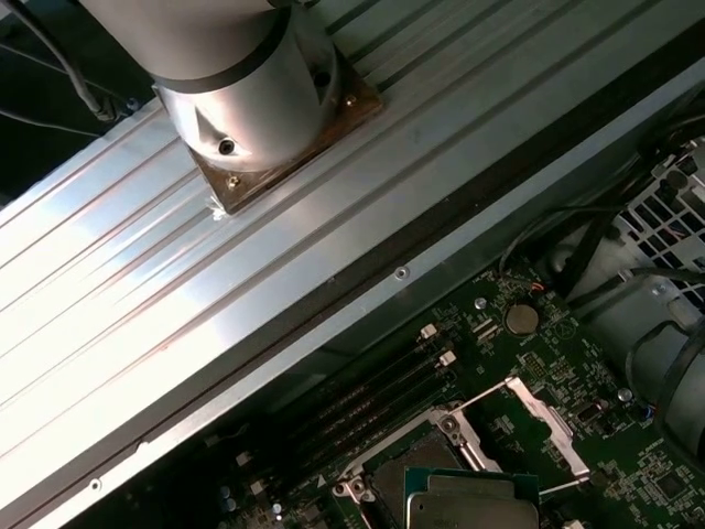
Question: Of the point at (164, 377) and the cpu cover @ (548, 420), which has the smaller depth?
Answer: I'd say the cpu cover @ (548, 420).

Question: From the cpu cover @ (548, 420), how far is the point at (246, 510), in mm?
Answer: It's about 194 millimetres.

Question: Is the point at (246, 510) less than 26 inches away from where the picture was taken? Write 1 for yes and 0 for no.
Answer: 1

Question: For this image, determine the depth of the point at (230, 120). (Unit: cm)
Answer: 29.0 centimetres or so.

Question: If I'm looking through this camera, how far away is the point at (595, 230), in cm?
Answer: That's 26.2 centimetres.

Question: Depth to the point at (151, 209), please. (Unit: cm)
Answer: Somewhere near 34.7 centimetres.

